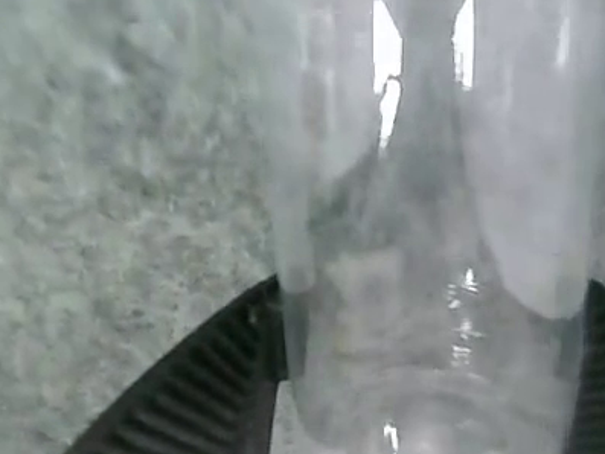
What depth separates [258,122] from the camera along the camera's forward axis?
113 millimetres

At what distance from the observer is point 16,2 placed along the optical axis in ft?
0.361

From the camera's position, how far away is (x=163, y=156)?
0.119 m

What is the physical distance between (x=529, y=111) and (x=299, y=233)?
4.2 centimetres

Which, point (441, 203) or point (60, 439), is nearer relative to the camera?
point (441, 203)

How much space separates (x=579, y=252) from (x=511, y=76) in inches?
1.38

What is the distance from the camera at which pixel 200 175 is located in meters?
0.120

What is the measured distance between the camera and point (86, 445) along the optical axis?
0.093 metres

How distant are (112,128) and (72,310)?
0.122ft

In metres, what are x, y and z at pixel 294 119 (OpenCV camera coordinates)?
(-0.001, -0.017, 0.106)

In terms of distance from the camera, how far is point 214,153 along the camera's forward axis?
118 mm

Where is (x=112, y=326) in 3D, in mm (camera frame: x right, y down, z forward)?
(-35, 18, 135)

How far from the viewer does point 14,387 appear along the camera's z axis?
143 mm

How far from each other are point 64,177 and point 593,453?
0.305ft

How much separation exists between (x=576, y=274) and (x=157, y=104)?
0.248ft

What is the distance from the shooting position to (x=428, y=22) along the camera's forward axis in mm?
94

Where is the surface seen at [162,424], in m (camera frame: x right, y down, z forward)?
(-0.019, 0.027, 0.098)

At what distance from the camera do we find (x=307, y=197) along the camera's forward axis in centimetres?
11.2

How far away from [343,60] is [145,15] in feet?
0.107

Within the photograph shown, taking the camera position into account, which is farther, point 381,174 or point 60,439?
point 60,439
